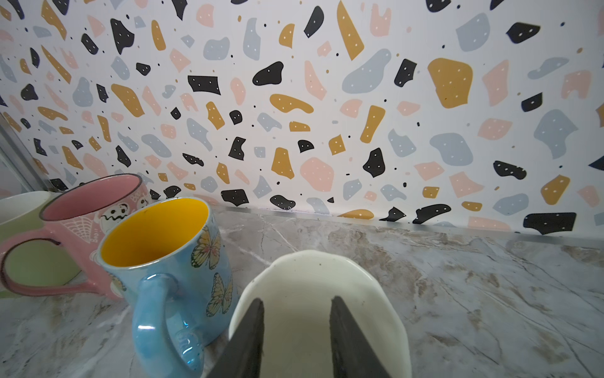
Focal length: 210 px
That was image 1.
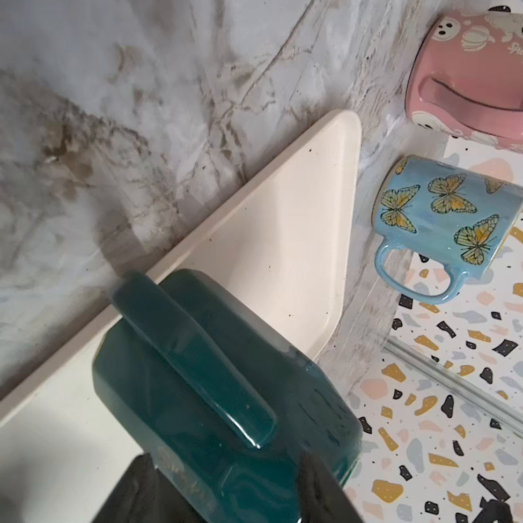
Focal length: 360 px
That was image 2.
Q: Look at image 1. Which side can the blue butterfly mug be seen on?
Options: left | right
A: left
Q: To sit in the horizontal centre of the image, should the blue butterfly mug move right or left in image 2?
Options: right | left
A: left
